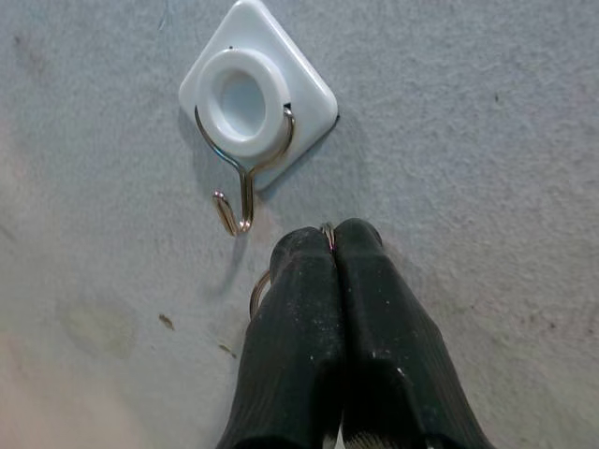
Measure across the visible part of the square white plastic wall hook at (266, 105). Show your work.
Real span ≈ 4.2 cm
Endpoints: (208, 41), (306, 149)
Span in the image = √((306 - 208)² + (149 - 41)²) = 146 px
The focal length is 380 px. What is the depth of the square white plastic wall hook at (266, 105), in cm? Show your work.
Distance = focal length · real span / span in the image = 380 · 4.2 / 146 = 10.9 cm
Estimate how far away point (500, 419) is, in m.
0.11
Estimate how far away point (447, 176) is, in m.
0.09
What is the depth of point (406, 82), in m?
0.09
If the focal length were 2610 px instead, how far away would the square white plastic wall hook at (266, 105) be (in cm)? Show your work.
Distance = focal length · real span / span in the image = 2610 · 4.2 / 146 = 75.1 cm
